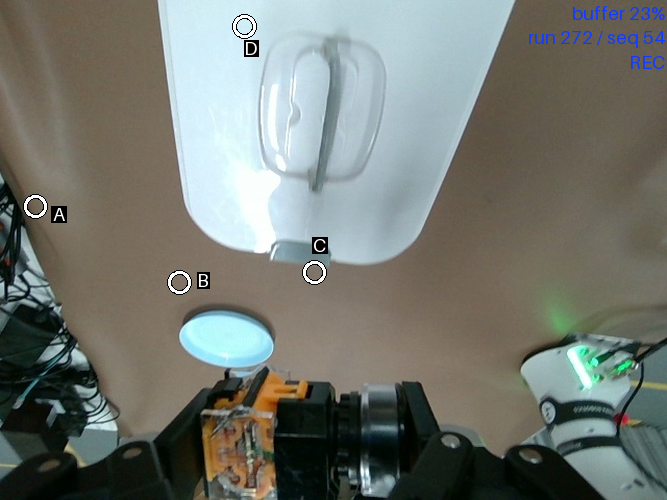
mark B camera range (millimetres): 706
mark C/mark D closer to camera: mark D
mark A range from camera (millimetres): 591
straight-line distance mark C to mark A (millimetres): 432
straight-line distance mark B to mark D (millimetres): 522
